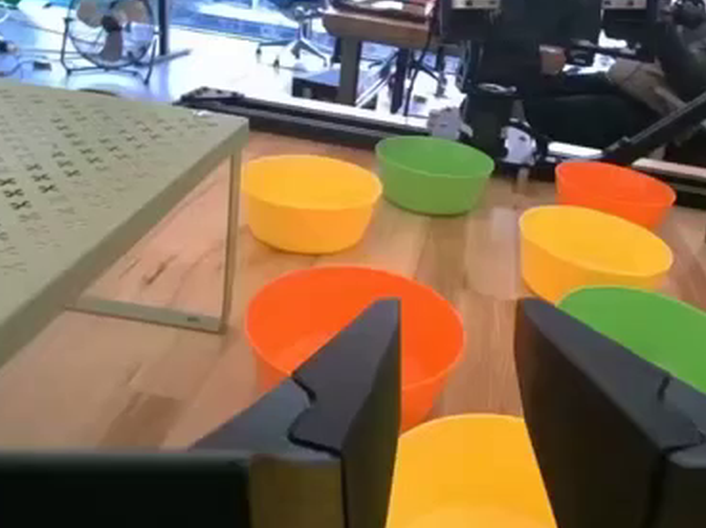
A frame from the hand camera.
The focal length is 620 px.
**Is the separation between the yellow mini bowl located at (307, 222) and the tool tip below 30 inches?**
Yep.

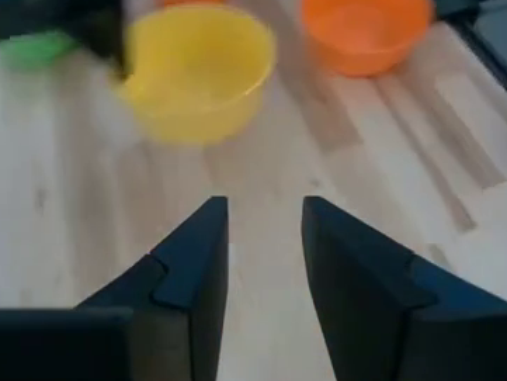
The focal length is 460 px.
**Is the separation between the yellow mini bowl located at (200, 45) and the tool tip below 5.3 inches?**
Nope.

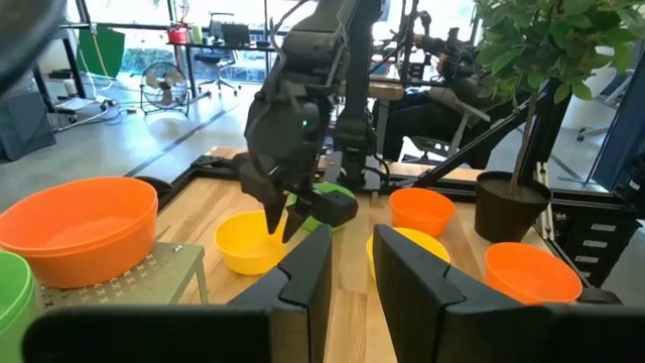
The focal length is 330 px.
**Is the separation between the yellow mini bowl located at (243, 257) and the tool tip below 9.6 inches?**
Nope.

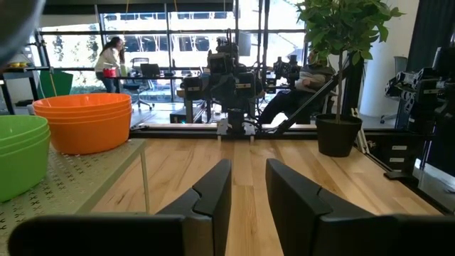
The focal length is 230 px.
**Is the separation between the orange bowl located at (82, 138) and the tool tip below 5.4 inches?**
Nope.

